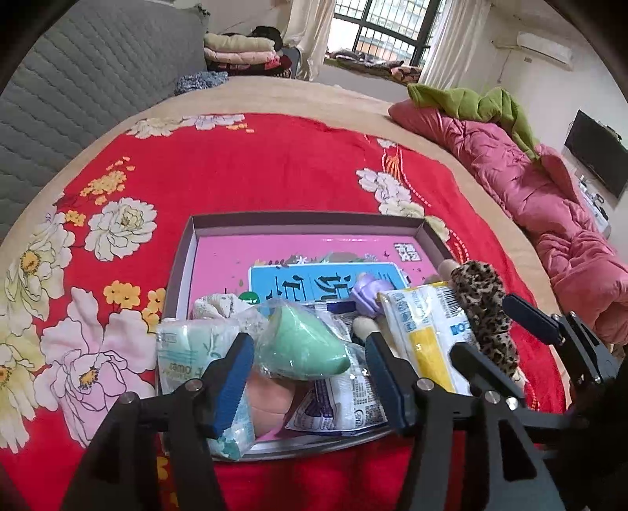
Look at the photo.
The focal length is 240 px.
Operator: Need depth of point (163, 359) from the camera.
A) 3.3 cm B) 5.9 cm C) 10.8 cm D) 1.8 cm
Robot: C
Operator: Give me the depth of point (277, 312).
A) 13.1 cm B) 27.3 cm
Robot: A
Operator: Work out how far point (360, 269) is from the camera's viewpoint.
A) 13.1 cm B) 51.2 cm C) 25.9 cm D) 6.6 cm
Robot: C
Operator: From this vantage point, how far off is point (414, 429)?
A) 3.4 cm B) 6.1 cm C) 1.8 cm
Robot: B
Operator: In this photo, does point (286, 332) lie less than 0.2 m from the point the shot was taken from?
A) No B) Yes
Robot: B
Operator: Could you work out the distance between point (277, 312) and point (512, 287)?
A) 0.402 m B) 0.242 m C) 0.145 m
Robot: A
